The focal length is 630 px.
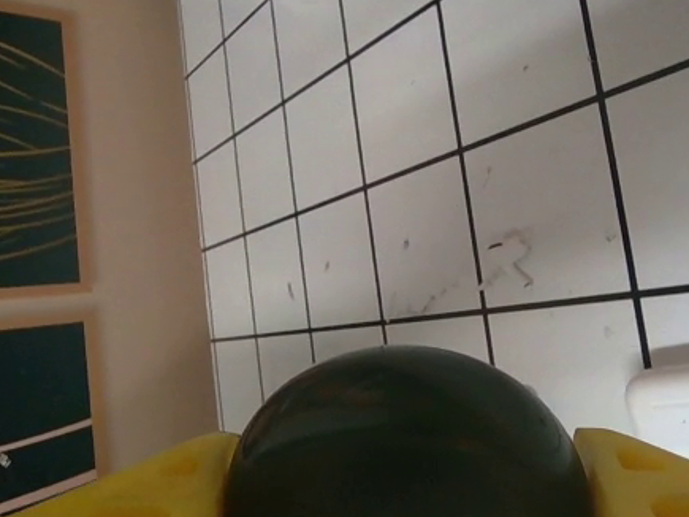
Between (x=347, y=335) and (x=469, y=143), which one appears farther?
(x=347, y=335)

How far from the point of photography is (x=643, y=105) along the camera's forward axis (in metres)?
0.284

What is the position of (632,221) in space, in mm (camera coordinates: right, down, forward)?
(140, -18, 293)

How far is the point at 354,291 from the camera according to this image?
0.482m

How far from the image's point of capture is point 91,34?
0.763m

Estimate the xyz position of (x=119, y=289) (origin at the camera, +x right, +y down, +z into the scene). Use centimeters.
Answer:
(-25.4, 3.5, 73.4)

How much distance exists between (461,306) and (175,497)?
329 millimetres

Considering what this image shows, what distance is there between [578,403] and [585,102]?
6.19 inches

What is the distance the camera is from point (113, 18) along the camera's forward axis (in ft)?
2.560

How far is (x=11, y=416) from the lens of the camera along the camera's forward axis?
0.659m

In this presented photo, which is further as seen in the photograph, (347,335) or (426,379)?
(347,335)

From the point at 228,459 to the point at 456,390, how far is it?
32 mm

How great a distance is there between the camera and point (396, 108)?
1.412 feet

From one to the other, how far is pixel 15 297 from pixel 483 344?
522 mm

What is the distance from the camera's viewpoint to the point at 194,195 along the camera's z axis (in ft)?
2.390

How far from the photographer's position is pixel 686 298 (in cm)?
27.3

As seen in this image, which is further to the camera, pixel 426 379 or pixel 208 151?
pixel 208 151

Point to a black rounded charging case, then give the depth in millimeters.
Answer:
[407, 495], 74 millimeters
